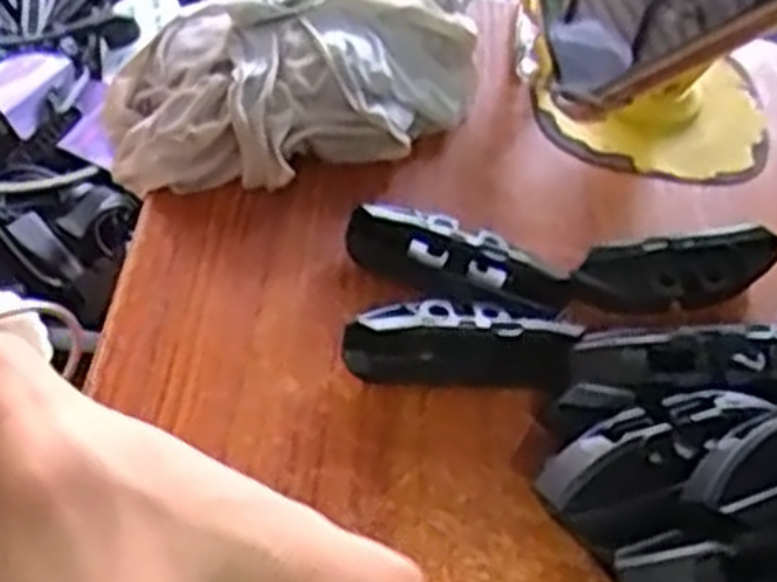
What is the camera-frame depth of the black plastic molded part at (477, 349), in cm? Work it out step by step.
Opposite edges: (343, 332), (580, 340)
Real span across the view ≈ 7.1 cm
Span in the image = sqrt((580 - 343)^2 + (340 - 332)^2) = 237 px
Focal length ≈ 1090 px
Depth = focal length * real span / span in the image = 1090 * 7.1 / 237 = 32.7 cm
